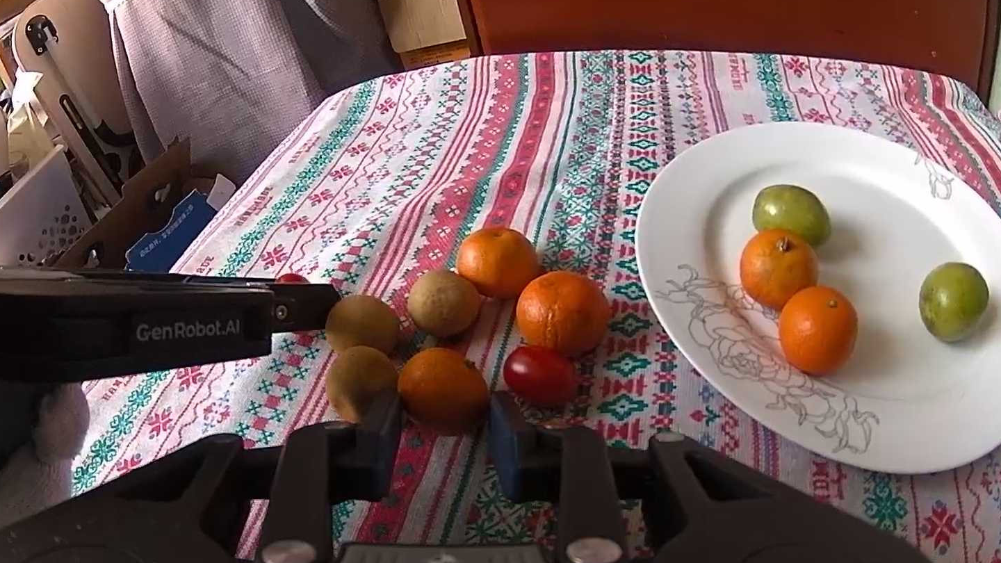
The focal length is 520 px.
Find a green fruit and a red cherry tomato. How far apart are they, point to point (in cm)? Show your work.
Green fruit: pixel (781, 206), depth ~ 17.4 cm
Red cherry tomato: pixel (542, 376), depth ~ 17.0 cm
Difference across the image ~ 12.0 cm
Depth difference = 17.4 - 17.0 = 0.4 cm
Distance = sqrt(difference across the image**2 + depth difference**2) = sqrt(12.0**2 + 0.4**2) = 12.0 cm
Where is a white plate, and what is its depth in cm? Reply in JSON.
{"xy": [704, 197], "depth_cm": 21.5}
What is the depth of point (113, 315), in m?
0.099
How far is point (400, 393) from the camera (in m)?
0.145
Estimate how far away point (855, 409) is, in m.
0.123
